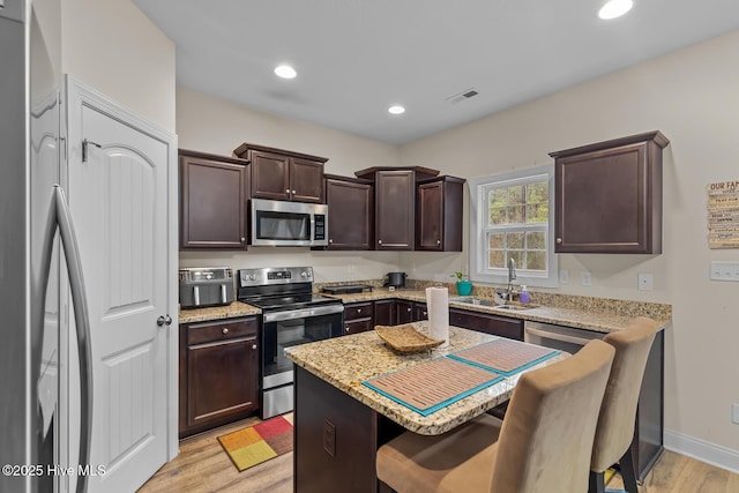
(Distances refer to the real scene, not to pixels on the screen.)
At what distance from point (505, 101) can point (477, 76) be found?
0.62 metres

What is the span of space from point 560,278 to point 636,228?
846mm

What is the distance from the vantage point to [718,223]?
227cm

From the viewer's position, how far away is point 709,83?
231cm

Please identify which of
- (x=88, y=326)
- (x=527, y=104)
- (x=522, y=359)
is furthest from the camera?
(x=527, y=104)

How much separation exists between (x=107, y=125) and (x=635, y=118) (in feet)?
11.9

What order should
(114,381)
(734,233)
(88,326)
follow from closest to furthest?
1. (88,326)
2. (114,381)
3. (734,233)

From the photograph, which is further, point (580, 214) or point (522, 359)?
point (580, 214)

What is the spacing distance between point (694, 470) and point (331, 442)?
2501 millimetres

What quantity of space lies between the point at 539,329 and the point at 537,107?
214 centimetres

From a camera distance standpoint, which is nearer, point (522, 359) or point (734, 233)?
point (522, 359)

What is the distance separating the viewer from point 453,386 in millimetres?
1247

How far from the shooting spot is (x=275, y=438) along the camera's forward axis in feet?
8.35

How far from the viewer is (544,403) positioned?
872mm

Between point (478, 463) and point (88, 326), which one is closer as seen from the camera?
point (88, 326)

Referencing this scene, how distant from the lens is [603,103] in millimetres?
2812

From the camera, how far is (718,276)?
2.27m

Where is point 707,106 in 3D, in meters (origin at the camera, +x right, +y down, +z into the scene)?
(2.35, -0.97, 2.32)

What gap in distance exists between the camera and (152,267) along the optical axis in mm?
2102

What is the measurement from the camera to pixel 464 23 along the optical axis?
2176 millimetres

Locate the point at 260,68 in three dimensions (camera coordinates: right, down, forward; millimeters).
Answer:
(-896, -1461, 2742)

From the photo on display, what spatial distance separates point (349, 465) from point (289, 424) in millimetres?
1631

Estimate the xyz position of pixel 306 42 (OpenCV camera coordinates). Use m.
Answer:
(-0.45, -1.46, 2.38)
